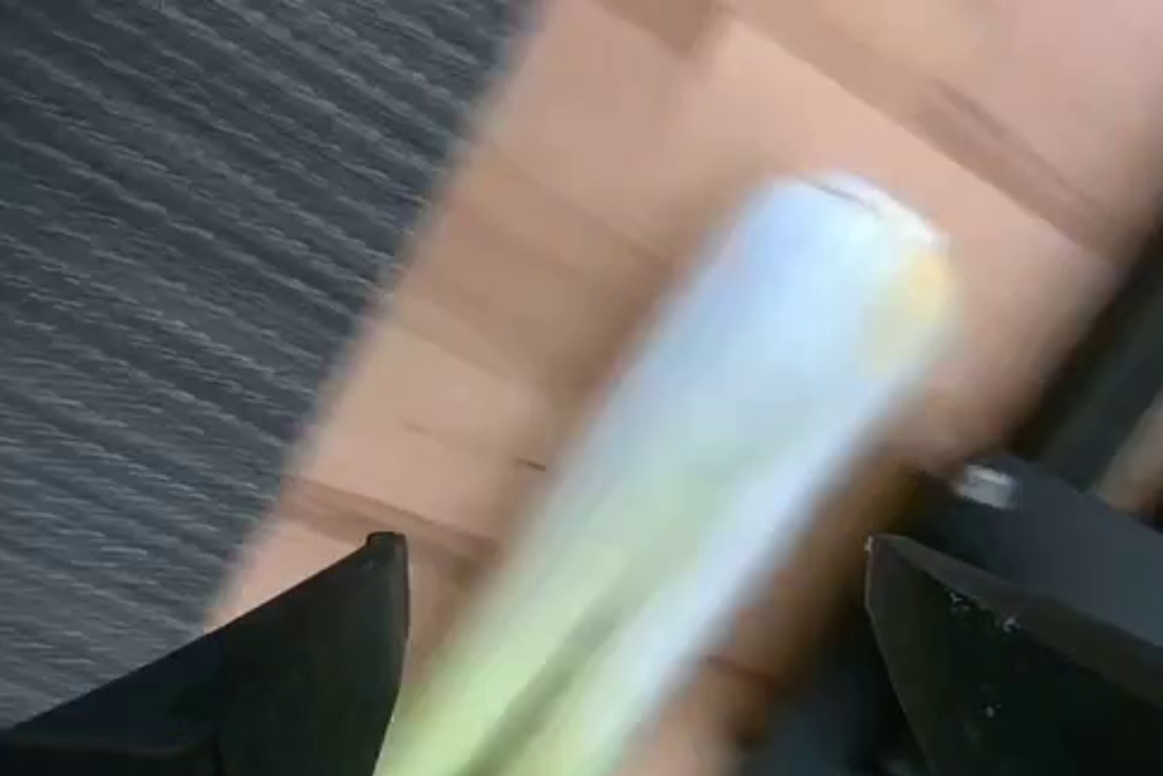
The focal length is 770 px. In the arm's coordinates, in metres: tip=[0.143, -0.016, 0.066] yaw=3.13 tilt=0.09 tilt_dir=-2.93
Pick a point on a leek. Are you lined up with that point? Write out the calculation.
Leek: pixel (653, 523)
Going straight down, the gripper lands at: (601, 416)
Offset right in the image ≈ 0.009 m
Offset up in the image ≈ -0.019 m
Image right, in the arm's axes = (cos(yaw), sin(yaw)) = (cos(3.13), sin(3.13)) = (-1.000, 0.012)
Image up, in the arm's axes = (-sin(yaw), cos(yaw)) = (-0.012, -1.000)
Move = offset right × image right + offset up × image up = 0.009 × (-1.000, 0.012) + (-0.019) × (-0.012, -1.000) = (-0.009, 0.019) m
Target = tip + move = (0.143, -0.016) + (-0.009, 0.019) = (0.134, 0.003) m
Length of the move = √((-0.009)² + 0.019²) = 0.021 m
Lined up (within 0.02 m)? 0.021 ≥ 0.02, so no
